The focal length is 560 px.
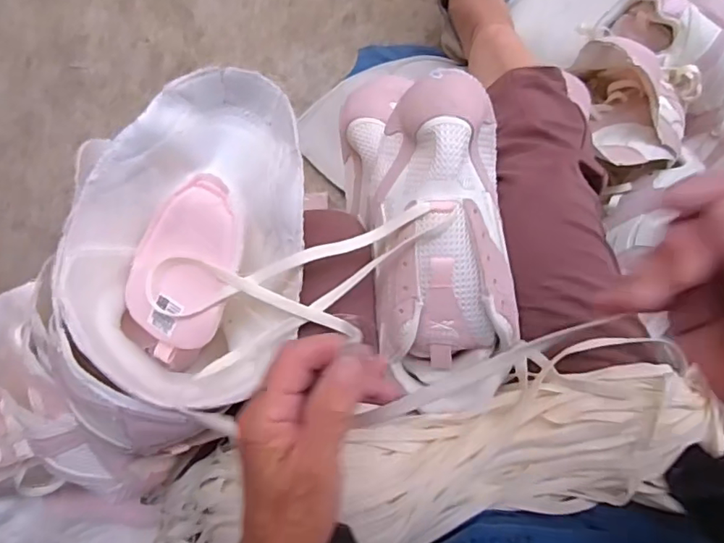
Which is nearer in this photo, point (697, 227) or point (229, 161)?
point (697, 227)

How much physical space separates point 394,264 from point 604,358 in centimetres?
17.5

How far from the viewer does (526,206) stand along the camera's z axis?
441mm

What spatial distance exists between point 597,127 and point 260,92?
407mm

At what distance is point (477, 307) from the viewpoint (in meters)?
0.399

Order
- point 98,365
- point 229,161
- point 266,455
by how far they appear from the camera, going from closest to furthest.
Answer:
point 266,455 → point 98,365 → point 229,161

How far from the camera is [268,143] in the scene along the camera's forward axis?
15.41 inches

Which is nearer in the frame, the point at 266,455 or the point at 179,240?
the point at 266,455

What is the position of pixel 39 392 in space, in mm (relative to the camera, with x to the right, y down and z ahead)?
(-273, 103, 473)

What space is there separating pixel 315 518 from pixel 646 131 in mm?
541

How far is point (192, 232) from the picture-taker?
0.400m

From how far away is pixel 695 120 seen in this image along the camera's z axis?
69.4cm

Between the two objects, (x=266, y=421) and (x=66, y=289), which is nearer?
(x=266, y=421)

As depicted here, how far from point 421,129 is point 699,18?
1.427 feet

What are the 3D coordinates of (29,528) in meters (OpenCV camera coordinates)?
(-0.345, 0.266, 0.579)

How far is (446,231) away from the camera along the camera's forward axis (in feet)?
1.280

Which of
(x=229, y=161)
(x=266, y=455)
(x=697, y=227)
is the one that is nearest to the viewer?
(x=697, y=227)

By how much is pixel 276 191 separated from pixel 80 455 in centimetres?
27.2

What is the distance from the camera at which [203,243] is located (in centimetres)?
39.8

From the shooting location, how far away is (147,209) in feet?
1.354

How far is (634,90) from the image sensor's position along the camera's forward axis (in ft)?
2.034

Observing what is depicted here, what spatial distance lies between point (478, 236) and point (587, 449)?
0.172 m

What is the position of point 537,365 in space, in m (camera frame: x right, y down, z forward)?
(0.133, 0.072, 0.423)
